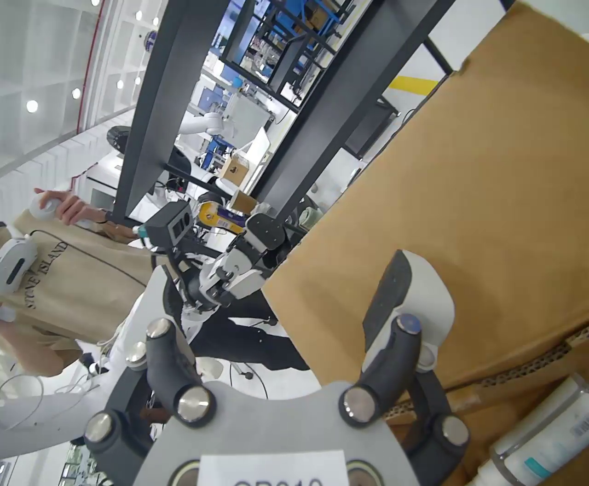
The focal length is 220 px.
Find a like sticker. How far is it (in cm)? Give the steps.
Pixel: (274, 469)
Opposite edges: (199, 467), (346, 467)
Span in the image = 346 - 199 = 147 px
True span ≈ 3.1 cm
Distance = focal length * true span / span in the image = 220 * 3.1 / 147 = 4.6 cm
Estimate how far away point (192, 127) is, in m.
1.133
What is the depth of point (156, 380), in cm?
6.4
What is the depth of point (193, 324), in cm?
35.1
